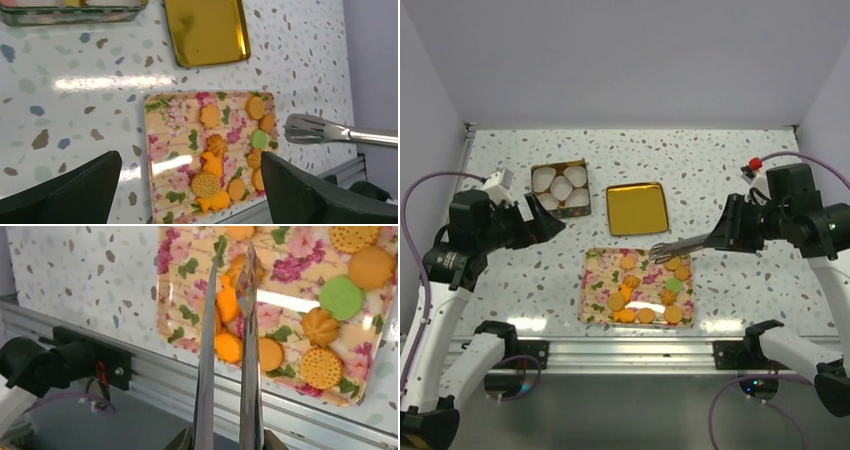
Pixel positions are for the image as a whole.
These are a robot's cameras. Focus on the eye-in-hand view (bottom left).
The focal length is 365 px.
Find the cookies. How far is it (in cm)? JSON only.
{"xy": [334, 297], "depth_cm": 36.9}
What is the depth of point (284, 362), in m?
0.436
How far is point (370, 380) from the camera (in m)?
0.390
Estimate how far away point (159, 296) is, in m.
0.498
